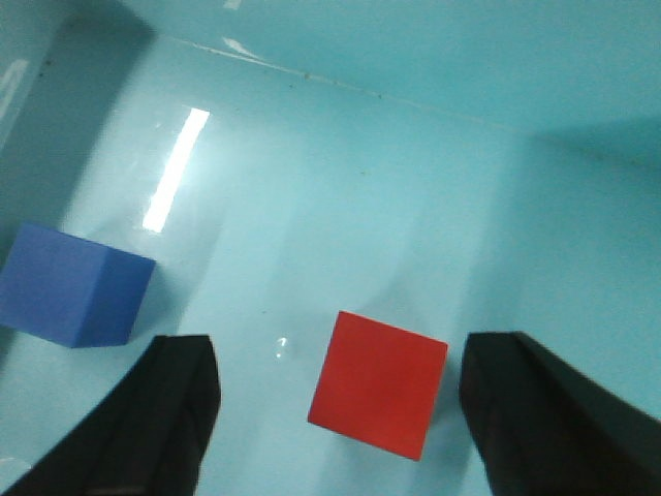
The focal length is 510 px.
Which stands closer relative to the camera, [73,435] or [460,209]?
[73,435]

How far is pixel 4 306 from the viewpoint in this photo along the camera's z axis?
17.0 centimetres

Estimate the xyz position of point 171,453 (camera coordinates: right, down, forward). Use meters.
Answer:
(-0.025, 0.035, 0.081)

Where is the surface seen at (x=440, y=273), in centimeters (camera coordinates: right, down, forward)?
(4.2, 1.6, 19.7)

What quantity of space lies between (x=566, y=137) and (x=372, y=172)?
76 mm

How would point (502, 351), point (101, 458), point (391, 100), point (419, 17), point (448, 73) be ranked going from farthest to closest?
point (391, 100) → point (448, 73) → point (419, 17) → point (502, 351) → point (101, 458)

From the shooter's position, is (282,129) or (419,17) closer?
(419,17)

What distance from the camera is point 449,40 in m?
0.166

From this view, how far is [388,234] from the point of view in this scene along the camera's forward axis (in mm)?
201

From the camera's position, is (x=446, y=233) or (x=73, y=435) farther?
(x=446, y=233)

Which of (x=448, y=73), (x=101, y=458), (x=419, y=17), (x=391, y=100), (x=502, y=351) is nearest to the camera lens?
(x=101, y=458)

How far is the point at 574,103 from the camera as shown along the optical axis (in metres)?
0.176

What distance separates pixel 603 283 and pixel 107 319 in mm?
180

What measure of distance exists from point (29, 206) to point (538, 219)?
8.13 inches

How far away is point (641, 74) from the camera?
0.498ft

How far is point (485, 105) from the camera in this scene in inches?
7.75

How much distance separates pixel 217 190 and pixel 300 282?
0.052m

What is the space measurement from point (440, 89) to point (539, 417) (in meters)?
0.140

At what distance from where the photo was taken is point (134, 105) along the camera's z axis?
0.728 ft

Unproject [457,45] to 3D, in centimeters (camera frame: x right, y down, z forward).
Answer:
(4.1, -6.0, 16.7)

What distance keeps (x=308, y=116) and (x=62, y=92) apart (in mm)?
109

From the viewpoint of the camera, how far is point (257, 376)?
0.635 ft

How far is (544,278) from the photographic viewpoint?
0.635 feet
